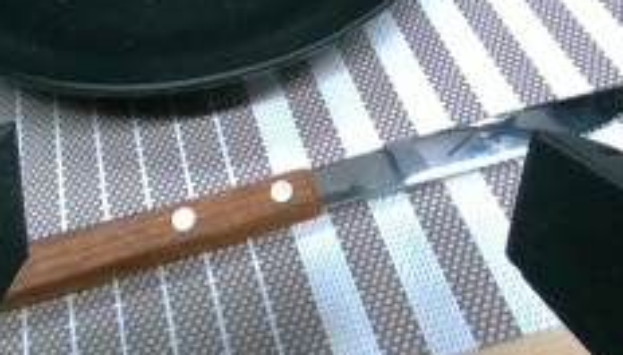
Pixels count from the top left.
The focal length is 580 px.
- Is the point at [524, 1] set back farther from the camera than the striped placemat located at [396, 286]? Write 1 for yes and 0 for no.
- 1
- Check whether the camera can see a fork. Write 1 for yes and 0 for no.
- 0
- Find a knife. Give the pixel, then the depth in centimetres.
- [318, 200], 16.0 centimetres
